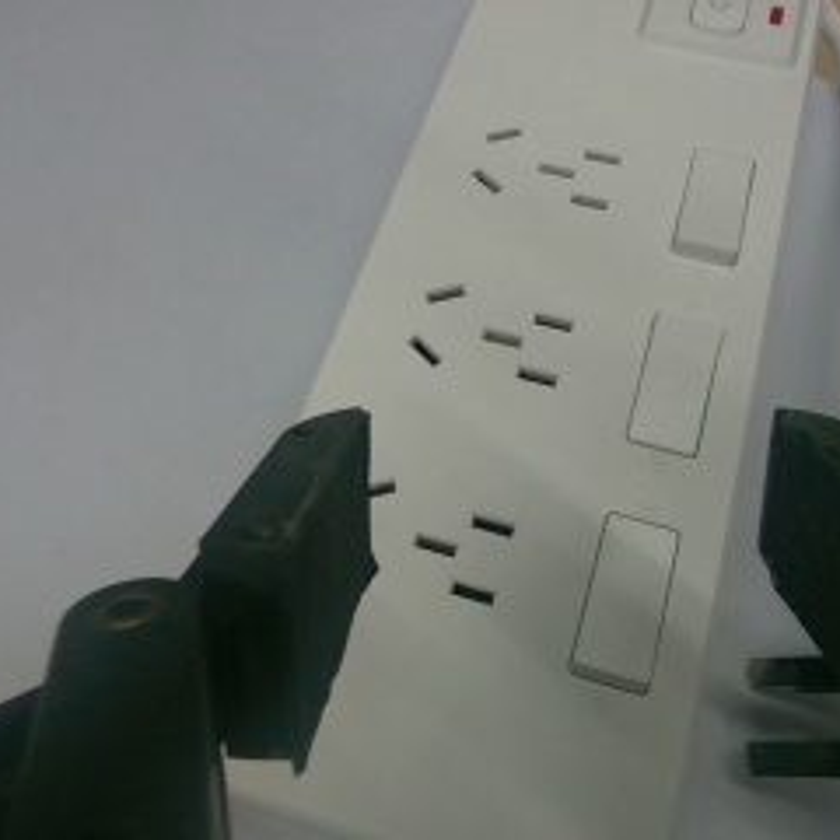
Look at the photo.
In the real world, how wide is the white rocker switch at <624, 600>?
1.3 cm

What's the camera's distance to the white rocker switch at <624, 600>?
13.1 cm

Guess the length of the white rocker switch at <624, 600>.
2.8 cm

